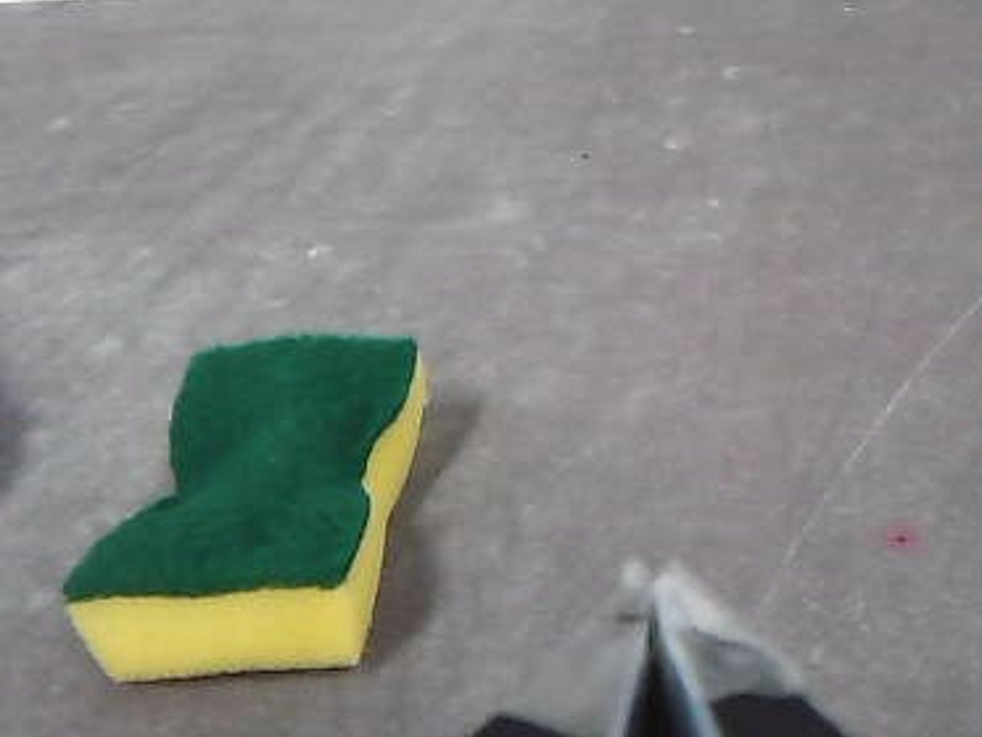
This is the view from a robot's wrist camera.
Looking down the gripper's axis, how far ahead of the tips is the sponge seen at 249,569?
Roughly 4.7 inches ahead of the tips.

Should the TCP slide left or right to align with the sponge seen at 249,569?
Left, as far as I can tell.

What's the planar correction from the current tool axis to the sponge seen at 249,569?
Move 3.6 inches left and 2.6 inches down.

